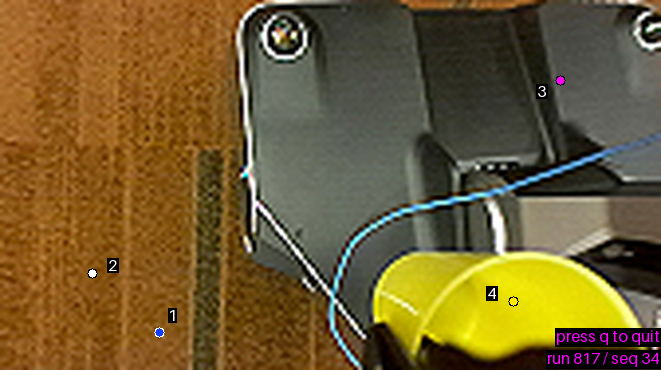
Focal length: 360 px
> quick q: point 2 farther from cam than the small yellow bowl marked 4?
yes
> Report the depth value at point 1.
around 66.8 cm
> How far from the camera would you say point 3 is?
around 50.1 cm
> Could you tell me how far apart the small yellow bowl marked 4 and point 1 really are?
around 68.9 cm
